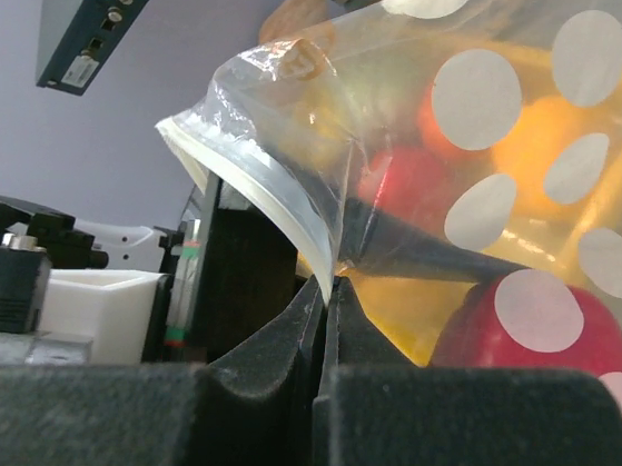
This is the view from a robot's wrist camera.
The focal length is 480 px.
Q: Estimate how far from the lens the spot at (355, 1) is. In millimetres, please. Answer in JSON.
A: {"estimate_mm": 597}
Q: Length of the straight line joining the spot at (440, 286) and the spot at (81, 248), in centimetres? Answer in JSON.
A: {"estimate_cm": 18.1}
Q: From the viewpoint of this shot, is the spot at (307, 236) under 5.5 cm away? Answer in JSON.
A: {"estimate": false}
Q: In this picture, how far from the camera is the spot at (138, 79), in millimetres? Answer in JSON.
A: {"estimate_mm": 753}
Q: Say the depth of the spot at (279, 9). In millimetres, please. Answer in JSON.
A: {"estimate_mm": 767}
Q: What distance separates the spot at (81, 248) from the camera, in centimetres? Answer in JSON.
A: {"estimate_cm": 25.4}
